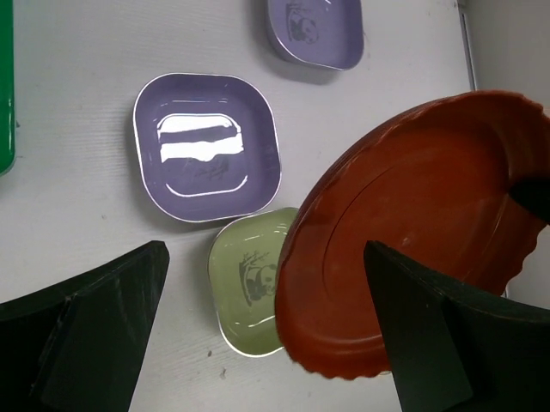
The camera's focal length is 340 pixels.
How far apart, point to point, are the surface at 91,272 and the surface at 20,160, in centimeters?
About 24.2 centimeters, straight-line.
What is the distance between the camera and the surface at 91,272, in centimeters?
I'd say 10.3 centimeters.
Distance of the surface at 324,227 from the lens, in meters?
Roughly 0.153 meters from the viewpoint.
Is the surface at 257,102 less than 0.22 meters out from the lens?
no
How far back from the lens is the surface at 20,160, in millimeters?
277 millimeters.
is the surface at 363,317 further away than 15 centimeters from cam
yes
